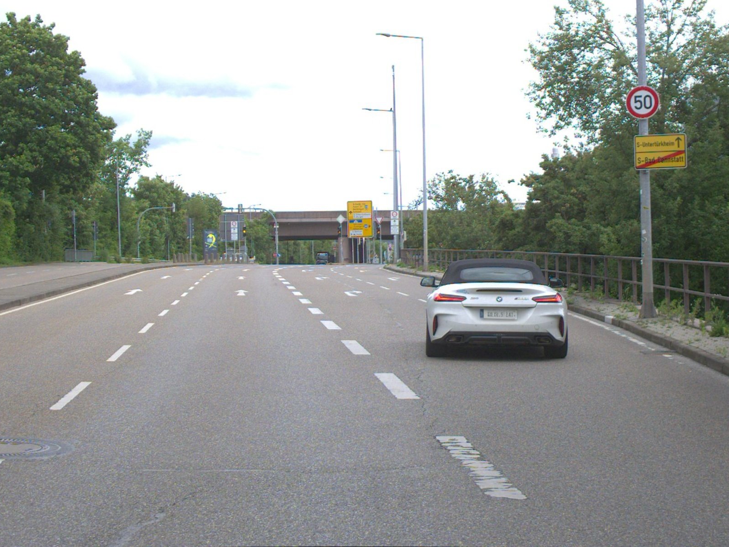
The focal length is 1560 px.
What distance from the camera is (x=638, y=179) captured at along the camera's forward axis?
34521mm

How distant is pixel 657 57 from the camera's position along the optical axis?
36760 millimetres

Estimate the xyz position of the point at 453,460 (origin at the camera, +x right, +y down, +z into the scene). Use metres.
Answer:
(0.63, 1.32, 11.12)

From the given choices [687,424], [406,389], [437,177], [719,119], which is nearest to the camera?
[687,424]

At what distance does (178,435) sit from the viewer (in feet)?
40.1

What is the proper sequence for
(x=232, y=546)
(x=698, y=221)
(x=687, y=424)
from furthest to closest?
(x=698, y=221) > (x=687, y=424) > (x=232, y=546)

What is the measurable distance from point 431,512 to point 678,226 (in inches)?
1059

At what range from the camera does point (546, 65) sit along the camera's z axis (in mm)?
39406

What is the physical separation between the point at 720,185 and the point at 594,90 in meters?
4.55

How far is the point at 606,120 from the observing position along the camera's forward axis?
39.1 meters

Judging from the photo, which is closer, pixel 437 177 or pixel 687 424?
pixel 687 424

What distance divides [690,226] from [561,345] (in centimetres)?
1648

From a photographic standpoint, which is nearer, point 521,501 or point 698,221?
point 521,501

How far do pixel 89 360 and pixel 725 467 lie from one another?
10.5 metres

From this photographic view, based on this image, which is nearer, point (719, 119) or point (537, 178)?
point (719, 119)

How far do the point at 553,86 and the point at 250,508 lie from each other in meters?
32.2

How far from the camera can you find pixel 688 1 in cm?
3902

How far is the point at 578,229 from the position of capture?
173ft

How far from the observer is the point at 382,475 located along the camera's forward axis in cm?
1041

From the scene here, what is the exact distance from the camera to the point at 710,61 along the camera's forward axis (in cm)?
3557

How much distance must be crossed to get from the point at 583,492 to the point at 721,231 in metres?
26.6

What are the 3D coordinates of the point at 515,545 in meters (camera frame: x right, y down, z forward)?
(0.77, 1.38, 7.99)

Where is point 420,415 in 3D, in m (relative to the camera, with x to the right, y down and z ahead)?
(0.50, 1.26, 13.88)
